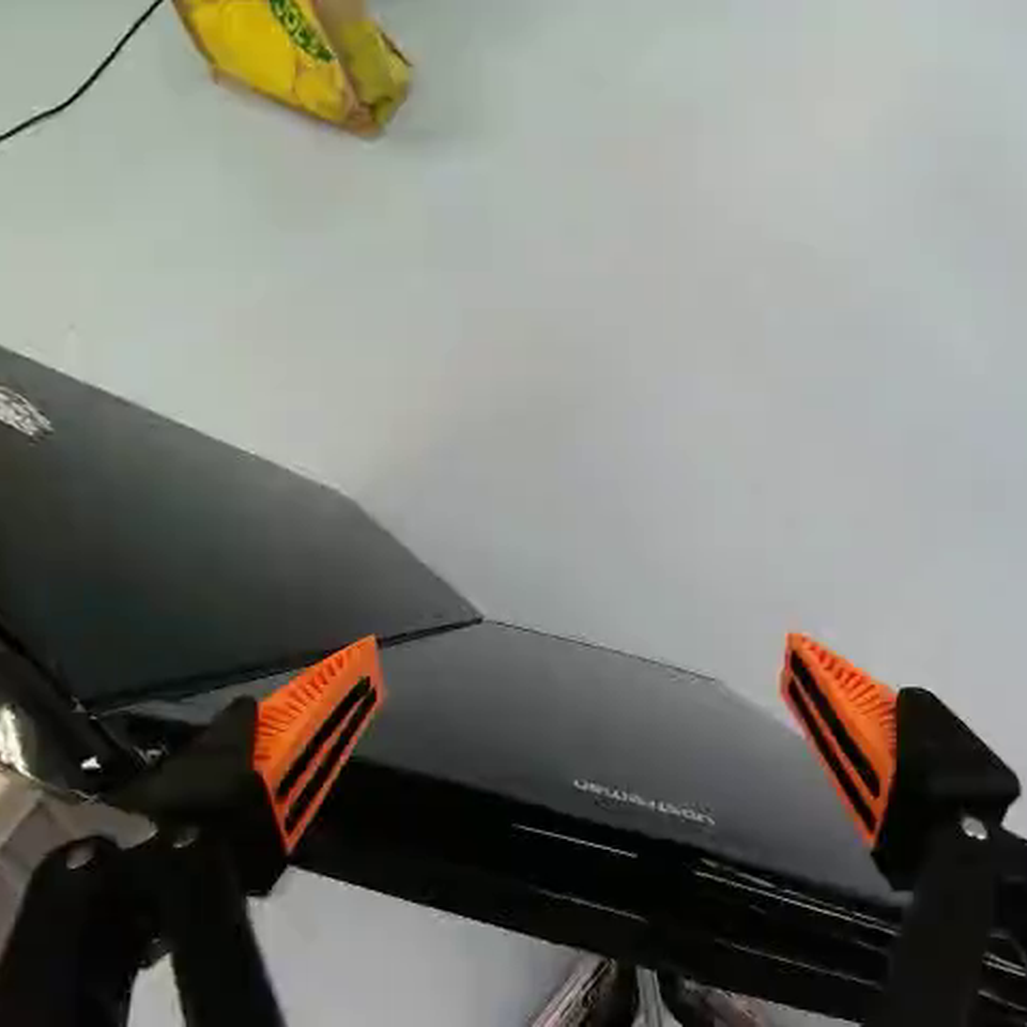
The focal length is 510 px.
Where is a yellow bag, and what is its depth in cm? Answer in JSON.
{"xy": [300, 52], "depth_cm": 98.6}
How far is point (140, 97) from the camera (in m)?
1.151
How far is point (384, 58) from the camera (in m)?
1.015
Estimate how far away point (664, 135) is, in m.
1.124
